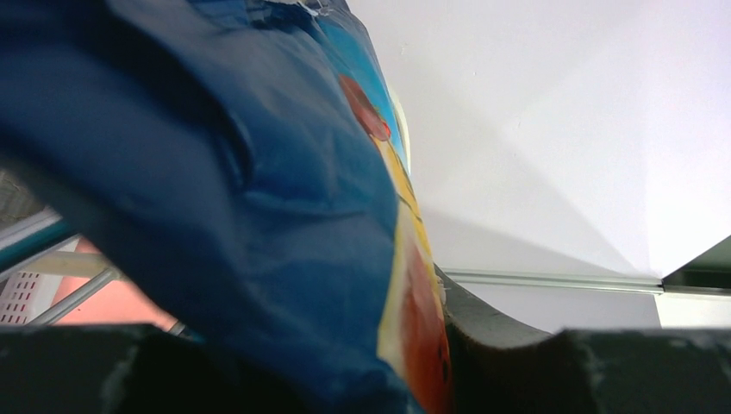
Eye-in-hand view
I'm trying to tell which is farther from the camera, point (437, 90) or point (693, 382).

point (437, 90)

Range to point (667, 124)?

around 47.9 cm

closer one? point (652, 304) / point (689, 373)

point (689, 373)

